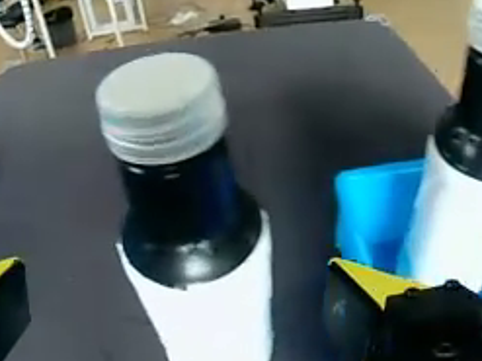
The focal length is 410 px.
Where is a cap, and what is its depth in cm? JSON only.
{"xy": [162, 104], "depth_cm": 12.2}
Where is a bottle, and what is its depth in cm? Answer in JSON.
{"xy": [198, 242], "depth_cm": 14.7}
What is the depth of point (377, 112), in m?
0.426
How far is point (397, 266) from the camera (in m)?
0.255
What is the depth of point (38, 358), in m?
0.247
